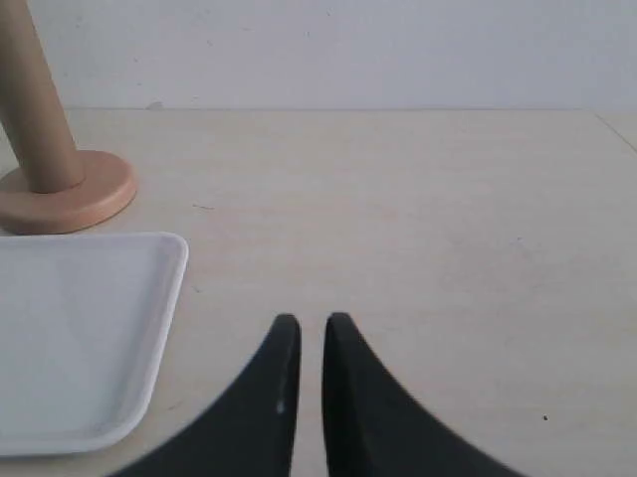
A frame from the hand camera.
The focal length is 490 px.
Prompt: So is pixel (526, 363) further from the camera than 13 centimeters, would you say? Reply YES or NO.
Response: YES

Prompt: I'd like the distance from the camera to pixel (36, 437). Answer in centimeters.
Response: Estimated at 28.5 centimeters.

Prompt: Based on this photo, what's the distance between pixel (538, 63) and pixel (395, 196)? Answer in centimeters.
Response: Around 30.6 centimeters, point to point.

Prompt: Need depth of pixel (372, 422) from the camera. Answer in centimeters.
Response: 7.2 centimeters, roughly.

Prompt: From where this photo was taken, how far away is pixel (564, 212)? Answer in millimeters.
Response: Close to 475 millimeters.

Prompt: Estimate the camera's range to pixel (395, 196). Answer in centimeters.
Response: It's 49.6 centimeters away.

